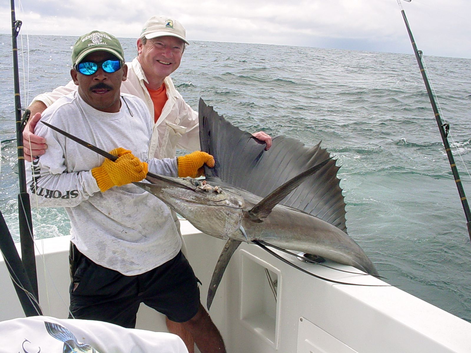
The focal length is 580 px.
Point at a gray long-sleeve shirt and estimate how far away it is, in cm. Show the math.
Location: (111, 210)
Edge pixels: (60, 98), (146, 270)
Size in the image = √((146 − 60)² + (270 − 98)²) = 192 px
Real size ≈ 64.6 cm
Depth = focal length × real size ÷ size in the image = 580 × 64.6 ÷ 192 = 195.1 cm
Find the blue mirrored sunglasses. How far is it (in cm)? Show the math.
Location: (95, 66)
Edge pixels: (75, 68), (121, 65)
Size in the image = √((121 − 75)² + (68 − 65)²) = 46 px
Real size ≈ 14.8 cm
Depth = focal length × real size ÷ size in the image = 580 × 14.8 ÷ 46 = 186.6 cm
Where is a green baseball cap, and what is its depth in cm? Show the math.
Location: (96, 46)
Edge pixels: (72, 48), (120, 43)
Size in the image = √((120 − 72)² + (48 − 43)²) = 48 px
Real size ≈ 15.3 cm
Depth = focal length × real size ÷ size in the image = 580 × 15.3 ÷ 48 = 184.9 cm
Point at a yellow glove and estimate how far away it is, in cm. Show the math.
Location: (119, 170)
Edge pixels: (94, 178), (145, 162)
Size in the image = √((145 − 94)² + (178 − 162)²) = 53 px
Real size ≈ 16.3 cm
Depth = focal length × real size ÷ size in the image = 580 × 16.3 ÷ 53 = 178.4 cm
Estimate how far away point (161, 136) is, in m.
2.443
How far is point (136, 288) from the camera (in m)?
2.043
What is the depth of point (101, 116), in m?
1.896
